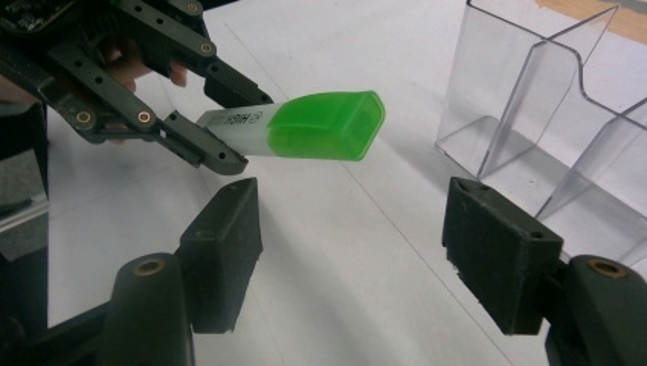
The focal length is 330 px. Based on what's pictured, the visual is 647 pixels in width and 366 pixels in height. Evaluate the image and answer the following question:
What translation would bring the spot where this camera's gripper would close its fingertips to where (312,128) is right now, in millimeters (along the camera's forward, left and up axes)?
(3, 13, 25)

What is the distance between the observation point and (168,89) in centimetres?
31.8

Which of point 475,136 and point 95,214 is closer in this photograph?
point 475,136

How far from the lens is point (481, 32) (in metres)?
0.16

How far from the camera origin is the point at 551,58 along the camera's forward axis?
0.14 meters

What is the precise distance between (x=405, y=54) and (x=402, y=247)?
0.21m

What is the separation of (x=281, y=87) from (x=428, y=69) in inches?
5.28

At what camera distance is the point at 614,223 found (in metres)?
0.19

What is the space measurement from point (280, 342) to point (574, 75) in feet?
0.59

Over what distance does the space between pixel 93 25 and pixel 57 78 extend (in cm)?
3.4

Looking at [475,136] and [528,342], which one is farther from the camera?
[475,136]

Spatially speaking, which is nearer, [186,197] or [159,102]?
[186,197]

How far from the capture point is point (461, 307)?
16.8 cm

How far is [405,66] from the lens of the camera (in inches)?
12.09

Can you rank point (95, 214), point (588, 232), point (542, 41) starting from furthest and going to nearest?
point (95, 214), point (588, 232), point (542, 41)

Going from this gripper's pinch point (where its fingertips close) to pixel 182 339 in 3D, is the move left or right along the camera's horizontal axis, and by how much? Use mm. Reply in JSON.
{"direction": "left", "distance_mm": 30}

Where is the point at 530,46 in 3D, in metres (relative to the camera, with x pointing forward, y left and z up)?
(0.145, -0.091, 0.060)

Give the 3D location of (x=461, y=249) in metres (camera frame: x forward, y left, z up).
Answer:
(0.091, -0.038, -0.018)

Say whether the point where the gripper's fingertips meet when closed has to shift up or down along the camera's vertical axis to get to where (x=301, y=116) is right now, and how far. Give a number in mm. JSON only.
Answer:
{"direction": "up", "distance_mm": 30}

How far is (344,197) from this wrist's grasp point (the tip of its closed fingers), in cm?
10.7

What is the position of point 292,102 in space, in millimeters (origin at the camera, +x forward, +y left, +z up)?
(129, 12, 31)

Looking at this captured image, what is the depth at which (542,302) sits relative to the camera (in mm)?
70

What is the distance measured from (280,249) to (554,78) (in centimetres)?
16.2

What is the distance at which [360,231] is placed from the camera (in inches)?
7.95

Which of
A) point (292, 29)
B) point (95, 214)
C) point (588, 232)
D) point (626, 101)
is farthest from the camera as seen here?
point (292, 29)

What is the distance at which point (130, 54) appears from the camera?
0.614ft

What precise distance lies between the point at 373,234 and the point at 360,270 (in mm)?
25
